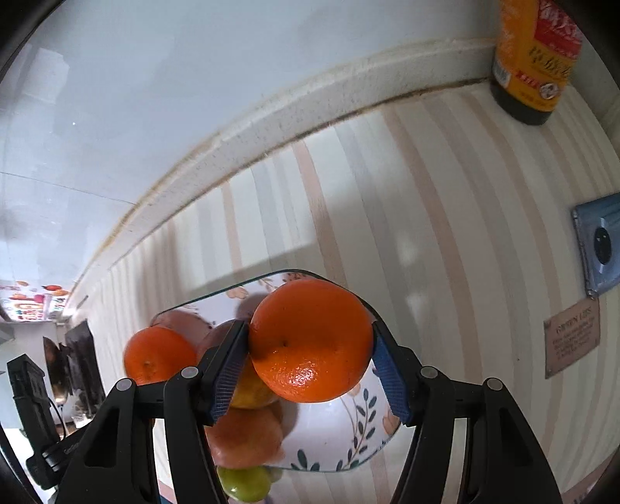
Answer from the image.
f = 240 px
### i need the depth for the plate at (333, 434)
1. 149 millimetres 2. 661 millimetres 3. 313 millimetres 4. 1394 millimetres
1. 149 millimetres

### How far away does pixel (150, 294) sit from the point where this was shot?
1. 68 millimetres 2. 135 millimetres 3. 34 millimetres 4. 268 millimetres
4. 268 millimetres

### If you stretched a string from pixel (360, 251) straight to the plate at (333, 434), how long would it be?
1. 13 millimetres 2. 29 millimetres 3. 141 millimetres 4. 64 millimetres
3. 141 millimetres

